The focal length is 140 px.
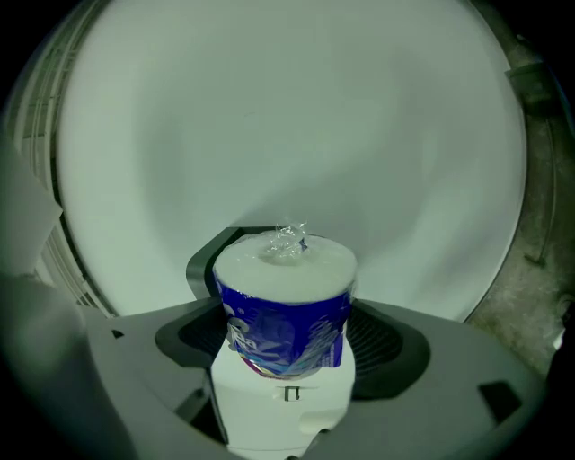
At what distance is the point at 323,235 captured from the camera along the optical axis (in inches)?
6.87

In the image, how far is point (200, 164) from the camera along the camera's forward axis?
0.145 metres

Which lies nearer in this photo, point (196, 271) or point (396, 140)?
point (196, 271)

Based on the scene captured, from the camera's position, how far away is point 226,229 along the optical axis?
169 mm

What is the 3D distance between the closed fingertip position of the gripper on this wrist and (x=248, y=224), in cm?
10.1

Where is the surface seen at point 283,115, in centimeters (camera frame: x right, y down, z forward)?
(-0.5, -12.5, 12.1)

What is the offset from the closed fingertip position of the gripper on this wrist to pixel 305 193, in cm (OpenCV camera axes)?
(2.7, -9.7, 4.8)

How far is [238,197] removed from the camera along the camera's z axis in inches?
6.29

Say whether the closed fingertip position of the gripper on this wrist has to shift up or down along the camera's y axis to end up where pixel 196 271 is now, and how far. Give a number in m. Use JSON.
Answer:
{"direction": "up", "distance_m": 0.021}

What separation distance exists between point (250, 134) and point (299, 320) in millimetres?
173

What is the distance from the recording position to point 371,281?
0.667ft

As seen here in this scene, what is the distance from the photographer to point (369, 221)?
0.536ft

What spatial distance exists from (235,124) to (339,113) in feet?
0.381

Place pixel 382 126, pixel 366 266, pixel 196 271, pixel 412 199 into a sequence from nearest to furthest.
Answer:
pixel 196 271
pixel 382 126
pixel 412 199
pixel 366 266

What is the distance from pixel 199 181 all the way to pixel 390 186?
0.245 m

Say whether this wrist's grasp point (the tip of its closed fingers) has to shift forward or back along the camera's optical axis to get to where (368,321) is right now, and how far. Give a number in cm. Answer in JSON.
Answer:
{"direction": "back", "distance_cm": 5.5}

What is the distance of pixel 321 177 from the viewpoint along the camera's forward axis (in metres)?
0.146

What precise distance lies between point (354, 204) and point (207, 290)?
0.177 metres

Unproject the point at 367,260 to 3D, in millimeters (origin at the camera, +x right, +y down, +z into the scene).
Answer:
(120, 44, 186)

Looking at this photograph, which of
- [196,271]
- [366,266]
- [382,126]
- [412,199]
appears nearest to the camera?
[196,271]

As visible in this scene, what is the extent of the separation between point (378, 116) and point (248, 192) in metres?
0.182

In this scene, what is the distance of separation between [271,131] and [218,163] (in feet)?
0.239

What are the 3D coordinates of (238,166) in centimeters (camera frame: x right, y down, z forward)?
(-5.8, -7.5, 14.6)

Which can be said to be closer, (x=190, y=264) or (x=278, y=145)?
(x=190, y=264)

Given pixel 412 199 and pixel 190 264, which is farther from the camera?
pixel 412 199

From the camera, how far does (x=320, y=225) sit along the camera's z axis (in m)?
0.170

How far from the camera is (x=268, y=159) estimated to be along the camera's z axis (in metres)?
0.142
